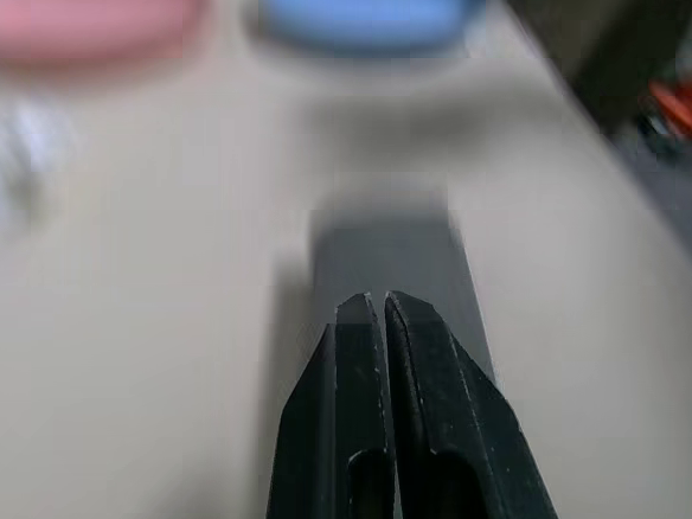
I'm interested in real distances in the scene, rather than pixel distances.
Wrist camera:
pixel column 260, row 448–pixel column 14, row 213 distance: 163 mm
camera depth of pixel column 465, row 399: 65 mm
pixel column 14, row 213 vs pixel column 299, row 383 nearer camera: Pixel column 299, row 383
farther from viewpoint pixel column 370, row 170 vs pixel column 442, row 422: Pixel column 370, row 170
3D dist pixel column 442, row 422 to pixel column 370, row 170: 191 mm
